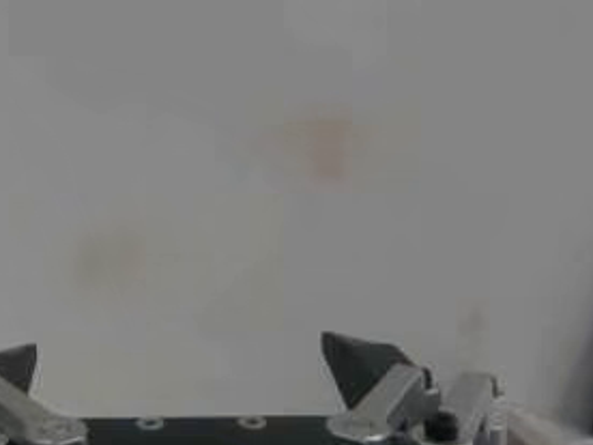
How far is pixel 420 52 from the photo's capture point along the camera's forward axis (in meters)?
0.704

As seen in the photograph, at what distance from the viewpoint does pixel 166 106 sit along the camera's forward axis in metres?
0.642

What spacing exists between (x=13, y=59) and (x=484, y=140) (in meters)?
0.456

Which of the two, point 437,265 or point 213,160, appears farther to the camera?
point 437,265

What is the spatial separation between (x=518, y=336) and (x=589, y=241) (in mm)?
118

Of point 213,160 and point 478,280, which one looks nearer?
point 213,160

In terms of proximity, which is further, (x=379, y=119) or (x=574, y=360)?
(x=574, y=360)

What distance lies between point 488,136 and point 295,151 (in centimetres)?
19.2

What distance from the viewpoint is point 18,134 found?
61.0 cm

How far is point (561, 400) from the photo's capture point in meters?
0.784

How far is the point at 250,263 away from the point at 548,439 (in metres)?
0.292

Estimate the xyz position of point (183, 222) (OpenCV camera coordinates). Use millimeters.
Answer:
(-106, 0, 659)

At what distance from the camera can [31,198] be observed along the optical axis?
0.617 metres

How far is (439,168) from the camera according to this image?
2.370 ft

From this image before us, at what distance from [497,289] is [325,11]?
32.1cm

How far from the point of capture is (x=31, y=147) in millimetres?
614

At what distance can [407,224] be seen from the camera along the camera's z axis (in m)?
0.720

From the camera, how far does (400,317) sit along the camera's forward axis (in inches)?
28.75

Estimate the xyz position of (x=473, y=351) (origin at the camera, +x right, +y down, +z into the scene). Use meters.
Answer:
(0.170, 0.127, 0.756)

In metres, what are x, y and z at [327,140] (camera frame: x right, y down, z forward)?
(0.027, -0.078, 0.688)

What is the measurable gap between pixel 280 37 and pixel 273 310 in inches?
10.16
